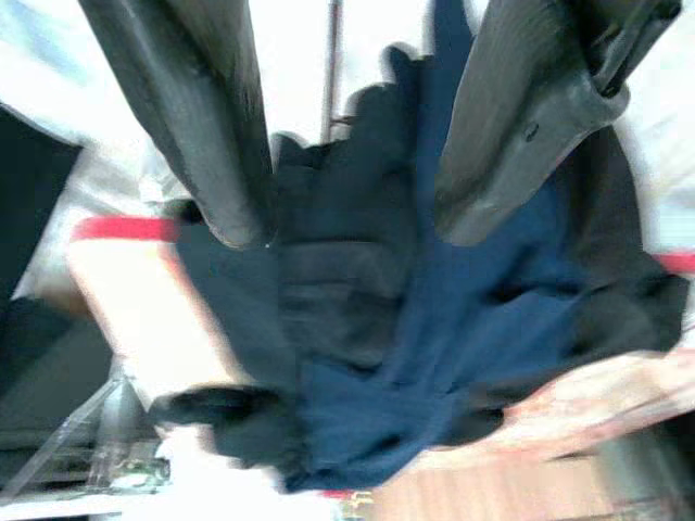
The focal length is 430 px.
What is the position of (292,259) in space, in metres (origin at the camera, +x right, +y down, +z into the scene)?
(-0.031, -0.005, 0.236)

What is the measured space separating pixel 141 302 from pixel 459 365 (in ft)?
0.775

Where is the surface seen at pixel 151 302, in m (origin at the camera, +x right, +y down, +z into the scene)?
(-0.149, 0.025, 0.325)

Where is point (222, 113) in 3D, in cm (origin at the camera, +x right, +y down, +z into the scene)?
(-1.8, -2.2, 6.0)

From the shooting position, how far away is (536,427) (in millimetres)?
746

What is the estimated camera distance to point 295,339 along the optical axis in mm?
283

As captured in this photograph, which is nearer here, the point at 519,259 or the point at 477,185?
the point at 477,185

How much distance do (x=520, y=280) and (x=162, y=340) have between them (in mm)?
297

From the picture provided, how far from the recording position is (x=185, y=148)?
6.2 cm

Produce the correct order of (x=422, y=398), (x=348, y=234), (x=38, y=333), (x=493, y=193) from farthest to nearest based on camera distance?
(x=38, y=333) > (x=422, y=398) > (x=348, y=234) > (x=493, y=193)

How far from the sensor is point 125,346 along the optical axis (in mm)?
381

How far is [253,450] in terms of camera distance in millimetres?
373

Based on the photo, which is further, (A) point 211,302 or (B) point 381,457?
(B) point 381,457

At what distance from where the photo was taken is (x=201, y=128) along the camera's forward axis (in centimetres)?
6.0

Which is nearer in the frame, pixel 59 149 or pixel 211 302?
pixel 211 302

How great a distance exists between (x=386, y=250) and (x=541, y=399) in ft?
1.541

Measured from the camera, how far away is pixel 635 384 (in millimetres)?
561

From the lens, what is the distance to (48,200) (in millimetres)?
860

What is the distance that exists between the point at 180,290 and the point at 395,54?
0.221 metres

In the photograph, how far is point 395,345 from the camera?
0.871ft

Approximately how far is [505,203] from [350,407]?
0.272 m

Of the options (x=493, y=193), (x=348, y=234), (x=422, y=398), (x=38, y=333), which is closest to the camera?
(x=493, y=193)

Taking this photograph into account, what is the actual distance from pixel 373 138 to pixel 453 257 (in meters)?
0.083
